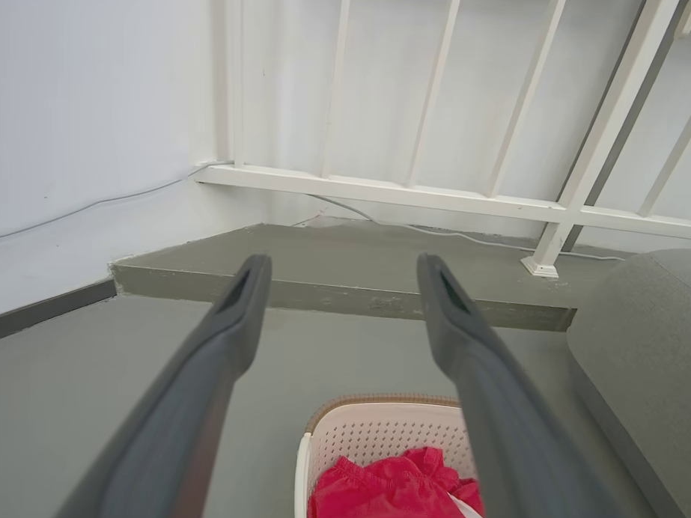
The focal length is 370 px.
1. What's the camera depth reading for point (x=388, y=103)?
Point (x=388, y=103) sits 81.9cm from the camera.
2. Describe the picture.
Two gray gripper fingers reach toward a pale basket holding red fabric on a gray floor, with a white railing on a raised ledge behind it.
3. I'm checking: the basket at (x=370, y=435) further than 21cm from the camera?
Yep.
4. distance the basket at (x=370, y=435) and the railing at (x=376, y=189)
As the crow flies, the basket at (x=370, y=435) to the railing at (x=376, y=189) is 48.3cm.
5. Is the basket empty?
No, there is red fabric in it.
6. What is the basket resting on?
A smooth gray floor
